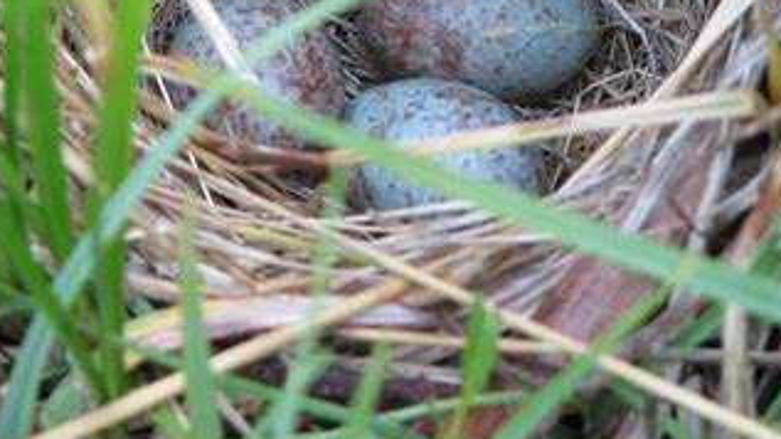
camera-nearest of pixel x=774, y=181 and the speckled egg located at x=486, y=28 = pixel x=774, y=181
the speckled egg located at x=486, y=28–pixel x=400, y=13 distance (cm) = 0.8
pixel x=466, y=50 camera depth (cm) = 24.3
which nearer pixel x=400, y=13 or pixel x=705, y=141 = pixel x=705, y=141
